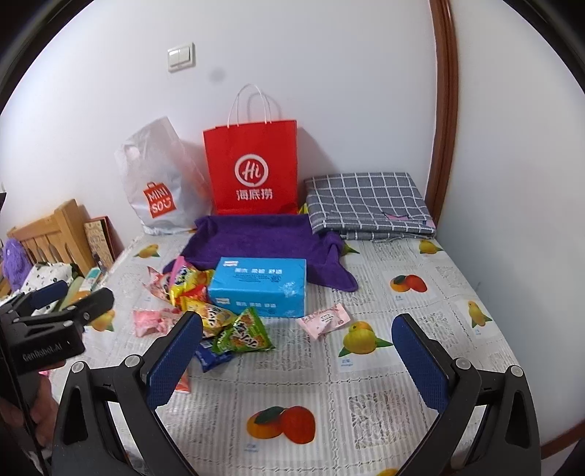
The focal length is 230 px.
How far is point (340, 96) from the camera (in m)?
0.518
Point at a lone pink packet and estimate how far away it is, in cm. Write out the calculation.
Position in the image: (324, 320)
Edges: (319, 310), (329, 332)
Apparent size = √((329 − 319)² + (332 − 310)²) = 24 px
Real size ≈ 3.8 cm
Depth = focal length × real size / apparent size = 230 × 3.8 / 24 = 36.4 cm
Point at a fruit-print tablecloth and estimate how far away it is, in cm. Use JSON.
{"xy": [278, 395], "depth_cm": 24.5}
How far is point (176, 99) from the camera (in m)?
0.486
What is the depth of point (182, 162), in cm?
50.0
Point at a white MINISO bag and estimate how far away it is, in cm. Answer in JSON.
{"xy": [161, 183], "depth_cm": 48.8}
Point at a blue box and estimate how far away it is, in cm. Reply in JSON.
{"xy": [261, 286], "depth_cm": 33.5}
